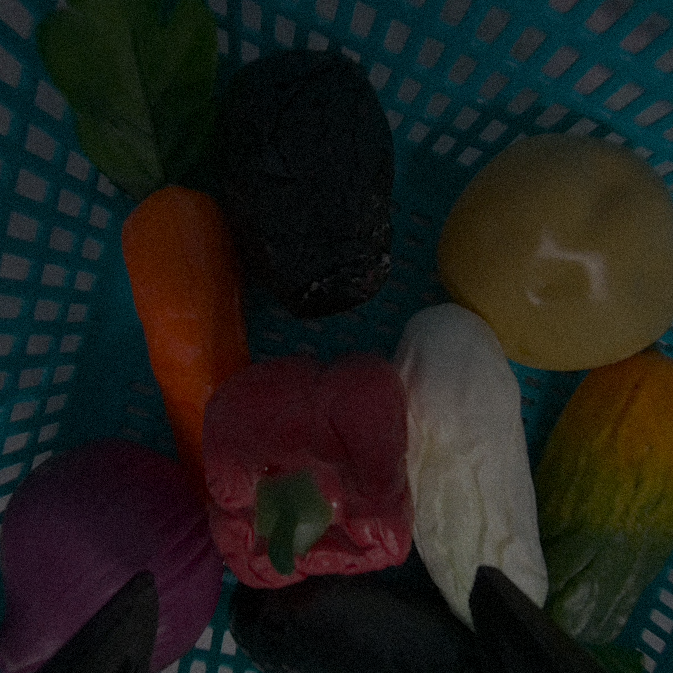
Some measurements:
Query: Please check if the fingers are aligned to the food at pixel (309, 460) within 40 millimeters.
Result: yes
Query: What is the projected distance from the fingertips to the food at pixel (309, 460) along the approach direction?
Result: 17 millimeters
